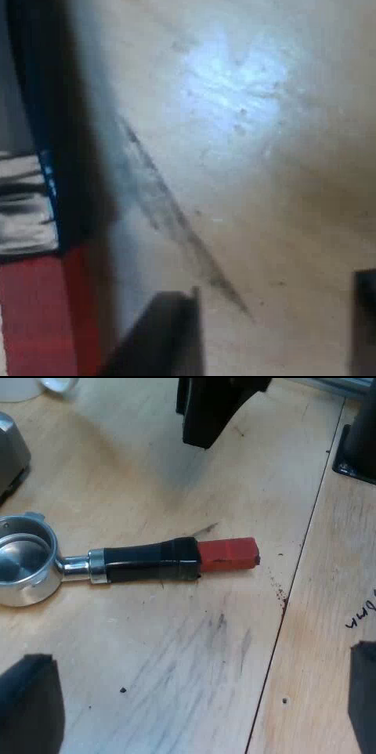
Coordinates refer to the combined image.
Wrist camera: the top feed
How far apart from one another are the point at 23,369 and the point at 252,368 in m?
0.064

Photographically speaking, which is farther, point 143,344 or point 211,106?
point 211,106

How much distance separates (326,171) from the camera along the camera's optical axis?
0.195 meters

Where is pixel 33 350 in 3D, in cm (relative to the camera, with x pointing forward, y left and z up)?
(19.5, 4.0, -4.3)

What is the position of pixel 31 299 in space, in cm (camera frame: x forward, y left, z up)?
(19.2, 4.0, -2.9)

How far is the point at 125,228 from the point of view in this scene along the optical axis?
0.693ft

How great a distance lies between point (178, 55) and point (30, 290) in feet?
0.242

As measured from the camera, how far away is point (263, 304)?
0.680 feet

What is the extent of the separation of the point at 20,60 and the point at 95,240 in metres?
0.059

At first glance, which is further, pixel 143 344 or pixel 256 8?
pixel 256 8

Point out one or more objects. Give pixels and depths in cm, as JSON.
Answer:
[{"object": "handle", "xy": [6, 112], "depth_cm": 18.3}]

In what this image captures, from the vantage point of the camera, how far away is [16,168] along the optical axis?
0.607ft

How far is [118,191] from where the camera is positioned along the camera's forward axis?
0.687 ft

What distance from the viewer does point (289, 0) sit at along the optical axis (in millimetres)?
188

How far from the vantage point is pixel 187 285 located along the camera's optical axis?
0.211 meters

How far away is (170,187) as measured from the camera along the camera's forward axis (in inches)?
8.10

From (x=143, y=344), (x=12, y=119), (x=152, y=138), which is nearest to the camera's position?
(x=143, y=344)

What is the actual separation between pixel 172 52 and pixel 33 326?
82 millimetres
